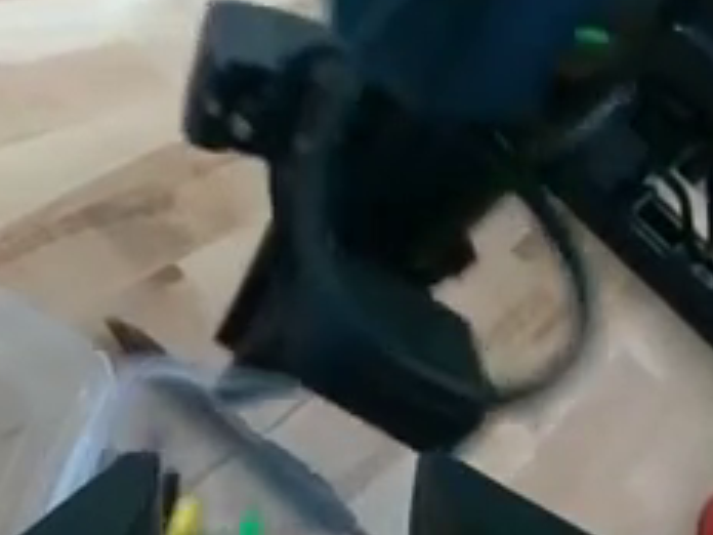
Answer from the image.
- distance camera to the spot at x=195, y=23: 607 millimetres
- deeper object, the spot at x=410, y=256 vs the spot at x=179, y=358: the spot at x=179, y=358
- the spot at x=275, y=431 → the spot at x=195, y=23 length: 293 millimetres
